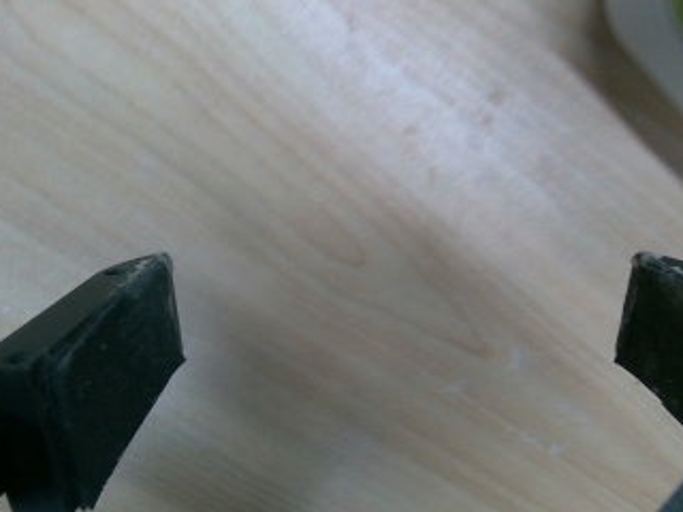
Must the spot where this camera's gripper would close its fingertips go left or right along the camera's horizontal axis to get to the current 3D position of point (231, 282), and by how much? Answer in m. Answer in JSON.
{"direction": "left", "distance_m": 0.046}

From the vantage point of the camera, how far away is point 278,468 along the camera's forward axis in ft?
0.47

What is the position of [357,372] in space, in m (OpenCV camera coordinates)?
(0.005, 0.035, 0.139)

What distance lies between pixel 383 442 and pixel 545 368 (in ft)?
0.19

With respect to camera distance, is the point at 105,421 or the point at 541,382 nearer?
the point at 105,421

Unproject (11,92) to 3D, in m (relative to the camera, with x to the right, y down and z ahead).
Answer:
(-0.077, -0.038, 0.114)

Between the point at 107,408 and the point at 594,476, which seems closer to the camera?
the point at 107,408

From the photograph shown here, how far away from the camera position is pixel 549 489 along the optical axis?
0.16 m

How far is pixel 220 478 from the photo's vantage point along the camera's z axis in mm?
142

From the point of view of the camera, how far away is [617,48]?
0.409 ft

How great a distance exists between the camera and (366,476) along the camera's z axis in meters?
0.15

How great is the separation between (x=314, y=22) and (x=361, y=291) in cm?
7.2

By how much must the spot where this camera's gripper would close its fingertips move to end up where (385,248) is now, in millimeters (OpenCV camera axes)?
(-4, -9, 20)

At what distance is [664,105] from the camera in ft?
0.42

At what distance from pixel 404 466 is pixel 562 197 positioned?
0.10 m

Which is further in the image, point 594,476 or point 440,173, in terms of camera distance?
point 594,476

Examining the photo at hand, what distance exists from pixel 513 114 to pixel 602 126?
0.03 meters

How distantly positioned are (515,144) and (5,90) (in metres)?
0.13

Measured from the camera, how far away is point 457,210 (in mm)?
131

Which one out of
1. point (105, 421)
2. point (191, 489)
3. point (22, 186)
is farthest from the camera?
point (191, 489)

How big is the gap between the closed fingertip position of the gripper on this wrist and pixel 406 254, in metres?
0.02

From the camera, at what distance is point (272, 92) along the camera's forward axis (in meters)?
0.12

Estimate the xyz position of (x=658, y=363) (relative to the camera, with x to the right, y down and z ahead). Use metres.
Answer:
(0.055, 0.019, 0.077)

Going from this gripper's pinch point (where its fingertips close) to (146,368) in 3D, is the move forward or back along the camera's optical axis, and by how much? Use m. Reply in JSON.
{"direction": "back", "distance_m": 0.031}

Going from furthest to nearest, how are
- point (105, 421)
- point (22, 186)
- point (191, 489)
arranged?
1. point (191, 489)
2. point (22, 186)
3. point (105, 421)

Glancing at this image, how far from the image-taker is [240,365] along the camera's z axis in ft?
0.44
